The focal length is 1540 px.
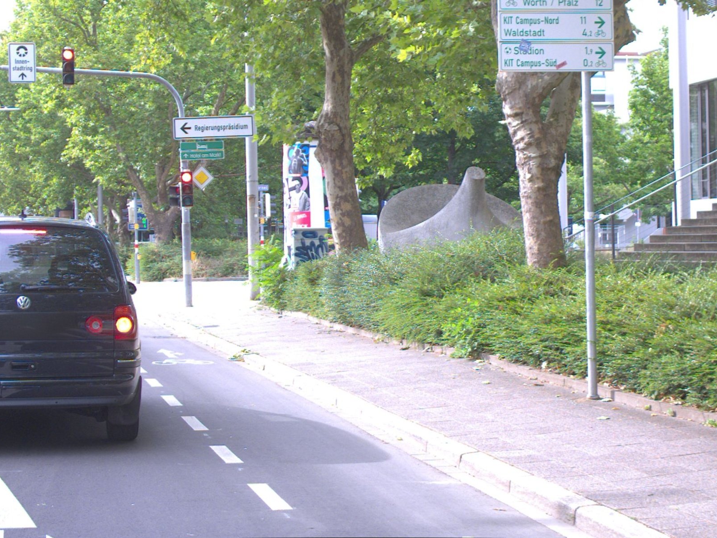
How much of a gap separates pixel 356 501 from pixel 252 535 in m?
1.23

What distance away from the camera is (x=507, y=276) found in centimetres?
1924

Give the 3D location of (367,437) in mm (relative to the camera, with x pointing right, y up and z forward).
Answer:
(71, -1341, 12335)

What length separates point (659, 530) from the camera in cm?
778

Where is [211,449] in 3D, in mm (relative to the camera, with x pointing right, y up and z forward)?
(-1113, -1361, 11644)

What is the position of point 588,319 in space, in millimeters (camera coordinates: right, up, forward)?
(2168, -475, 14449)

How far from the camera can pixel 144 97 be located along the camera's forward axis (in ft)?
221

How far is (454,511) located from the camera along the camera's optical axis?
29.0 ft

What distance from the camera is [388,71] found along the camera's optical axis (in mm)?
28987

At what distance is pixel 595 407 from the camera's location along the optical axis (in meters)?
12.8

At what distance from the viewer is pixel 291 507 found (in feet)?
29.6

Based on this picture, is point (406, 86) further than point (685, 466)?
Yes

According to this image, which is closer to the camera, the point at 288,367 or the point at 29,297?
the point at 29,297

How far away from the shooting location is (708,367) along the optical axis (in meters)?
11.6

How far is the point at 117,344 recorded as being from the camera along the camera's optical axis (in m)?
10.9

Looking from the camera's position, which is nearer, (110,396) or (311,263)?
(110,396)

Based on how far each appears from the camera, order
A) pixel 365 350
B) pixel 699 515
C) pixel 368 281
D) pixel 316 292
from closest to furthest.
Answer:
1. pixel 699 515
2. pixel 365 350
3. pixel 368 281
4. pixel 316 292

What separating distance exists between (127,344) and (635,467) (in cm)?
367

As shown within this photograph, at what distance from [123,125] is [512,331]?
150ft

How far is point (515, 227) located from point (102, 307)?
11.3 meters

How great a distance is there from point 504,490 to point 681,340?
313cm

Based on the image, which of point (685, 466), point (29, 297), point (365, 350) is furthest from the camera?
point (365, 350)

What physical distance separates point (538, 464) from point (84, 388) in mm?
3212
